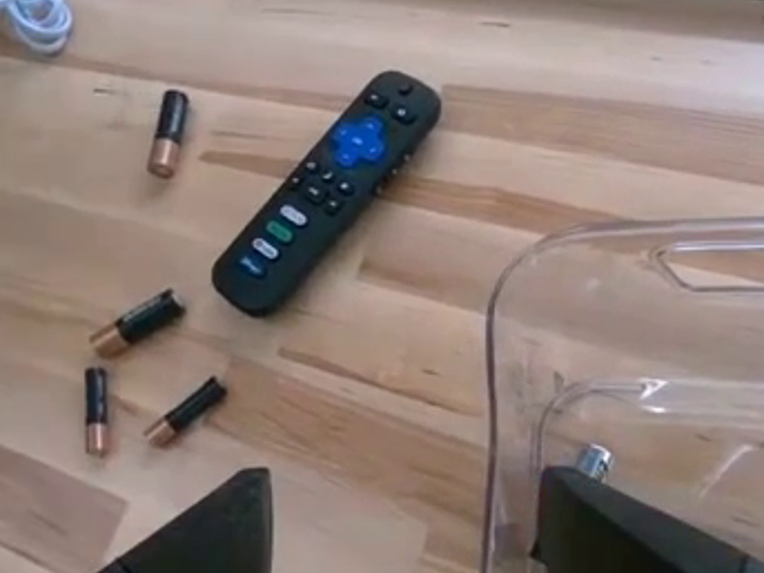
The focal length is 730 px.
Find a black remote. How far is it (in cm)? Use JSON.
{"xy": [361, 152], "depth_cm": 34.3}
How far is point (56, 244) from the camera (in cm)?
40.4
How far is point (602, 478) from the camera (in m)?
0.288
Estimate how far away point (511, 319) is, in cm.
32.1
